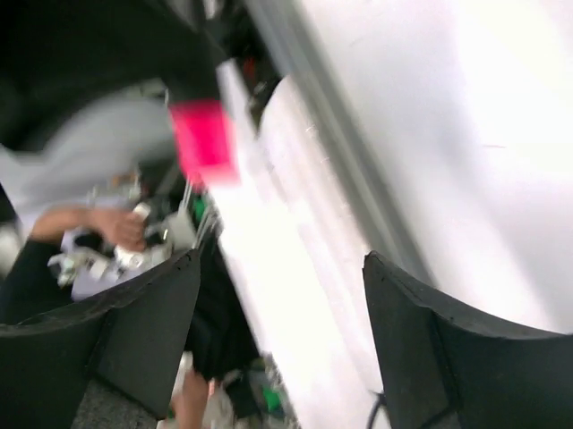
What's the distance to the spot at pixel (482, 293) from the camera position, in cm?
28cm
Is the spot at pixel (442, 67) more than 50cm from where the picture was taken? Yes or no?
no
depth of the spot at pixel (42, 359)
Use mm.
58mm
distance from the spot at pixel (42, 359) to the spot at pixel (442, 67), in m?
0.28m
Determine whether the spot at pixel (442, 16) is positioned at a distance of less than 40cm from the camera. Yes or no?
yes
